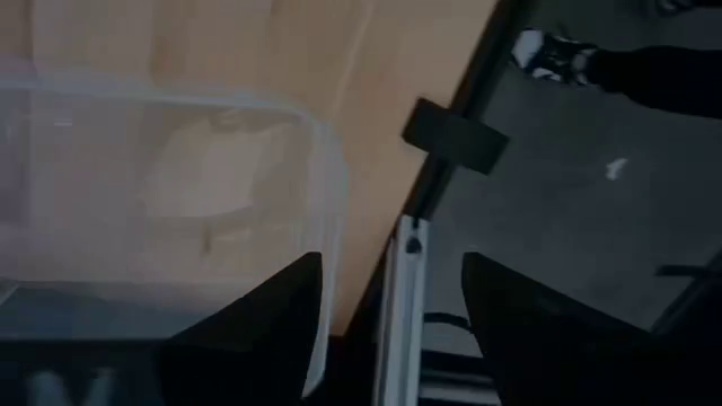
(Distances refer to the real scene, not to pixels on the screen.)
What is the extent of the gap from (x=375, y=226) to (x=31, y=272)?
20.2cm

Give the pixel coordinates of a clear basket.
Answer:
[169, 193]

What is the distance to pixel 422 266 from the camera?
0.235 m

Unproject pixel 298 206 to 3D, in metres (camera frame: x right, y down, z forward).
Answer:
(-0.039, 0.000, 0.219)

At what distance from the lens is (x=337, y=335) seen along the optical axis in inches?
10.72

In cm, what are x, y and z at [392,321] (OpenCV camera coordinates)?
(1.7, 6.9, 21.7)

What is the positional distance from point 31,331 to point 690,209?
4.665ft

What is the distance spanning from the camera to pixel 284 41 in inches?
6.94

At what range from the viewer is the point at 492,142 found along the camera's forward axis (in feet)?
0.699

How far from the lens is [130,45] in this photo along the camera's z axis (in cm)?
16.6

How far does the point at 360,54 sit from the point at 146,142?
11.9cm

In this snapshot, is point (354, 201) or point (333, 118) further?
point (354, 201)

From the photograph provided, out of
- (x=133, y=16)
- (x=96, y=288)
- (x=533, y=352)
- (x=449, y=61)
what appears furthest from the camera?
(x=96, y=288)

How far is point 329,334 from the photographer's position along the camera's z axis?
0.888ft

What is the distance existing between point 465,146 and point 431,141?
21 millimetres

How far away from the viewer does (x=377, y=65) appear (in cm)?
18.9

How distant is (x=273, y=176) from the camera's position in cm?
20.7
